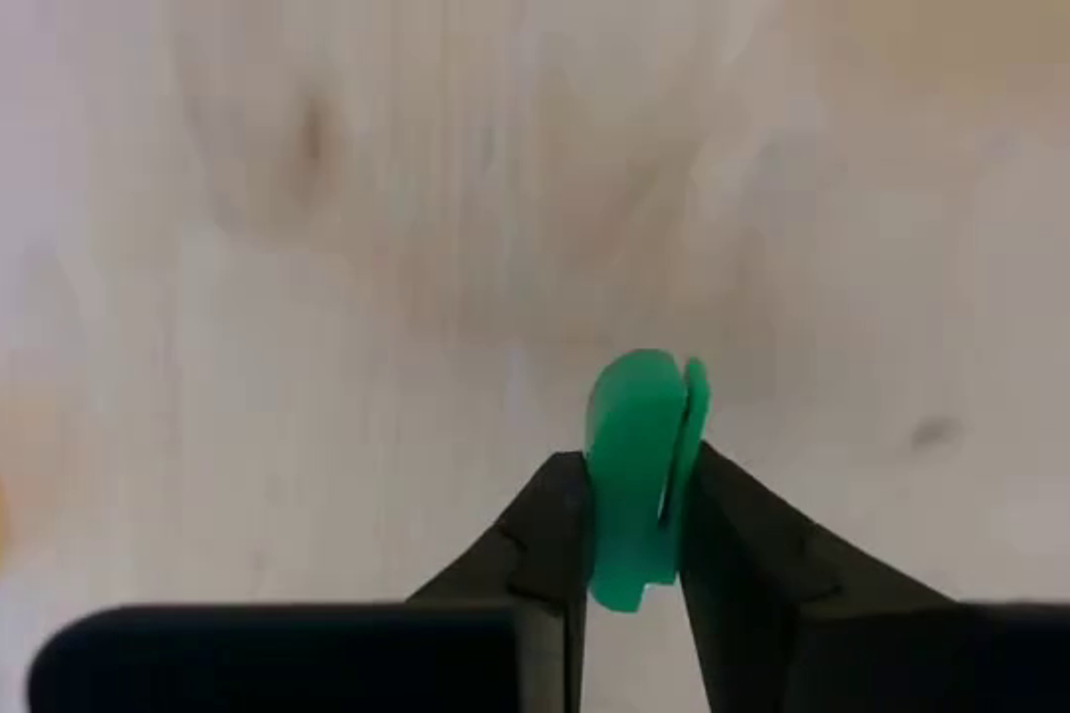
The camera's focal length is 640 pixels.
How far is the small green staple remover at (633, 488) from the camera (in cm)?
9.7
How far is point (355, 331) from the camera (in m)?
0.125
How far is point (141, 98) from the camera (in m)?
0.115
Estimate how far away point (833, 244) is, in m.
0.116
